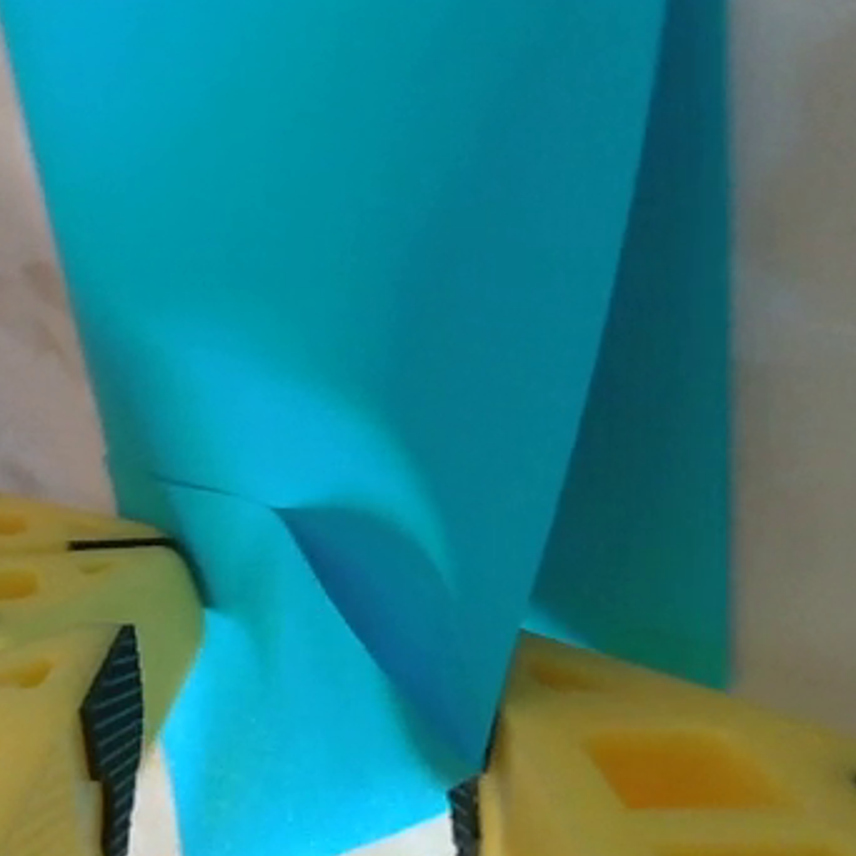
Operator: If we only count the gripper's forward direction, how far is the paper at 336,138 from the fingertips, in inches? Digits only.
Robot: 1.0
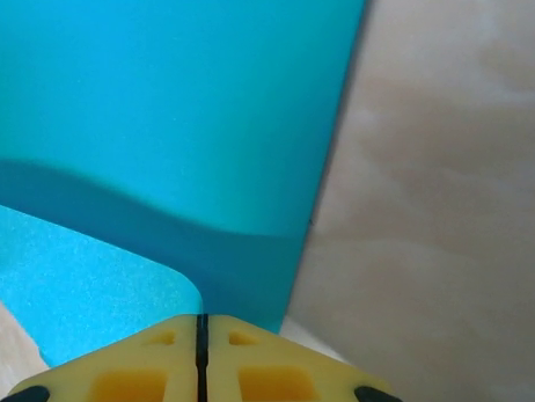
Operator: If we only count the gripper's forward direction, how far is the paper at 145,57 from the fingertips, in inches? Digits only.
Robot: 1.8
